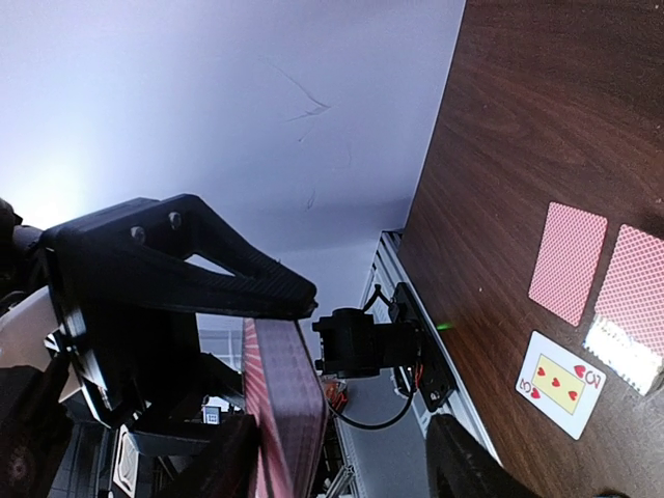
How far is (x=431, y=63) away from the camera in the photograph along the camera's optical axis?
1.484 feet

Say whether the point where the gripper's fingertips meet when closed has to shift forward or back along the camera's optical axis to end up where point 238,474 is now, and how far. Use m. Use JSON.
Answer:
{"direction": "back", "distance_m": 0.024}

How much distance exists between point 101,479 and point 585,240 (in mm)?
4786

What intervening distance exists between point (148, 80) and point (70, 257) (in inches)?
16.62

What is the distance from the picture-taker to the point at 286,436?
7.4 centimetres

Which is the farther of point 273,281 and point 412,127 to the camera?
point 412,127

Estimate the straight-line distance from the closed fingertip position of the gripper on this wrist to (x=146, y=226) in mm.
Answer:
96

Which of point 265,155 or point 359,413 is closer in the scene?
point 265,155

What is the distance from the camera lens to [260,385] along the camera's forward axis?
85mm

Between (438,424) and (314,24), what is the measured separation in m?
0.471

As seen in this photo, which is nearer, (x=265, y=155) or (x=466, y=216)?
(x=466, y=216)

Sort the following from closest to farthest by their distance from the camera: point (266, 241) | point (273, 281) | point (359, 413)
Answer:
point (273, 281) → point (266, 241) → point (359, 413)

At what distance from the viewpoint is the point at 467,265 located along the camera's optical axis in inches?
15.16

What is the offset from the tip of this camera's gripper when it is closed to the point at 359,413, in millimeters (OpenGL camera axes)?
(47, -308, -615)

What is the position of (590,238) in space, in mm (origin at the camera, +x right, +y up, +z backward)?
(194, 6, -221)

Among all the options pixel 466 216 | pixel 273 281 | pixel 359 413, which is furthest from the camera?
pixel 359 413

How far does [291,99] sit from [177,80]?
0.536ft

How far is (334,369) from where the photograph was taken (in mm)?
402

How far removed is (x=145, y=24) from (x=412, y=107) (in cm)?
40.1

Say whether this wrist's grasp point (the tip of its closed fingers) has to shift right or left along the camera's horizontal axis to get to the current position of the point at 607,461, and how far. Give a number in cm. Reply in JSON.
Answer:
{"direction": "right", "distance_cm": 20.0}

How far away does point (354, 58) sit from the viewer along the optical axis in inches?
17.29

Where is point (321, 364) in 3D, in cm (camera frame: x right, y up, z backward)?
(-1.9, -14.3, -41.2)

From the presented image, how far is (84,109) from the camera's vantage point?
15.76 inches

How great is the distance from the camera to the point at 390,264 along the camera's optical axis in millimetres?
595

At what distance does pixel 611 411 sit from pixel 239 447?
259 mm

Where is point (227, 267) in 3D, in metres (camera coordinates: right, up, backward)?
(-0.042, -0.008, -0.130)

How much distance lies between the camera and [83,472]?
275.0cm
